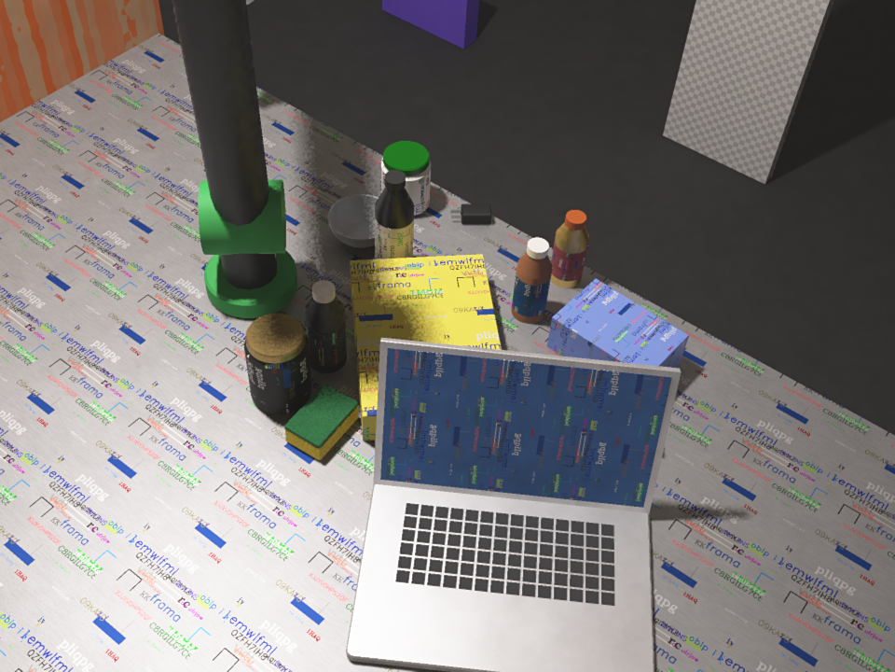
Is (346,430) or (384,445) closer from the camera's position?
(384,445)

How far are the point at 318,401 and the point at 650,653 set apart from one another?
528 millimetres

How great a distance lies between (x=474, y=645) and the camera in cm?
124.5

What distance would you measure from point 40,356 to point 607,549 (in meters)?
0.821

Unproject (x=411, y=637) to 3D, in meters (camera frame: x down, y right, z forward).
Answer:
(0.348, -0.041, 1.247)

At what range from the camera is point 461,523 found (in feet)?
4.429

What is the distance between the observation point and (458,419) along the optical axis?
1320mm

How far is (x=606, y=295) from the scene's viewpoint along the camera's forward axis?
155.2 centimetres

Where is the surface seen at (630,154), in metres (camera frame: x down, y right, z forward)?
(-0.492, 0.497, 2.929)

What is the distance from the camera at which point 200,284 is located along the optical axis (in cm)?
161.5

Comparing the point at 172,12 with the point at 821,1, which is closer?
the point at 821,1

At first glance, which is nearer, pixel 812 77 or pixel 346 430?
pixel 346 430

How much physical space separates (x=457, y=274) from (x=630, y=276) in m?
1.129

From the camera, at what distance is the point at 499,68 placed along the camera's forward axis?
3161mm

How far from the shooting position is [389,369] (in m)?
1.289

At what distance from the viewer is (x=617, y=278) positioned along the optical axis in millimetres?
2613

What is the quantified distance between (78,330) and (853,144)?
2.272 meters
